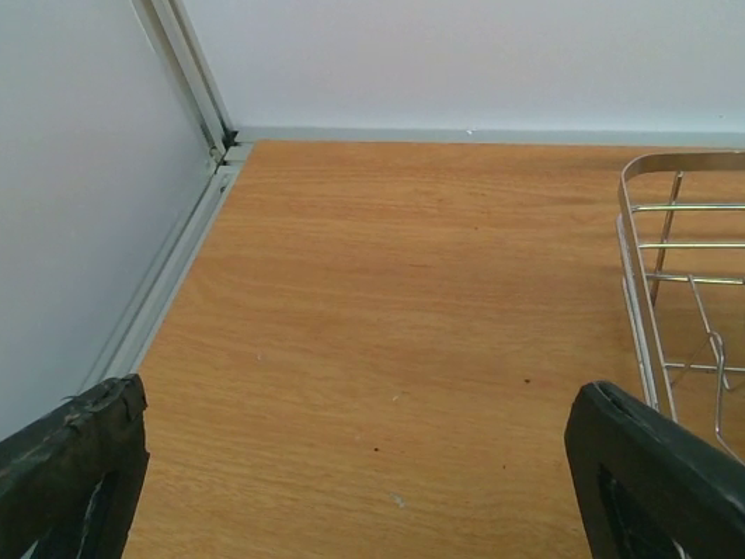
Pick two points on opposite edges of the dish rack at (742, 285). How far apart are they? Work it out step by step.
True span ≈ 15.1 cm
Edges: (712, 152), (712, 420)
Span in pixels = 420 − 152 = 268 px
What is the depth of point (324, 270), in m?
0.42
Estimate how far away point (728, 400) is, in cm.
31.2
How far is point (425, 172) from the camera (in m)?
0.48
